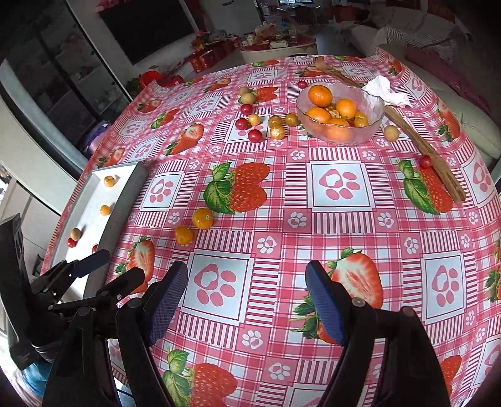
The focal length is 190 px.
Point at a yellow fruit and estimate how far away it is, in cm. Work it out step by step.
Pixel: (202, 218)
Endpoints: (192, 218), (213, 218)
Apparent size = 213 − 192 = 21 px
Physical size ≈ 2.4 cm
Depth = focal length × physical size / apparent size = 190 × 2.4 / 21 = 21.7 cm
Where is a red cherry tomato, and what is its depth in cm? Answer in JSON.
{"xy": [254, 136], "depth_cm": 25.8}
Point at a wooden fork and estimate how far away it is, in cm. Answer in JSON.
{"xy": [394, 116], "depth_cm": 21.4}
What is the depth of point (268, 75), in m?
0.40
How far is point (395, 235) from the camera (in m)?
0.15
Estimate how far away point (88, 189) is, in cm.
35.2
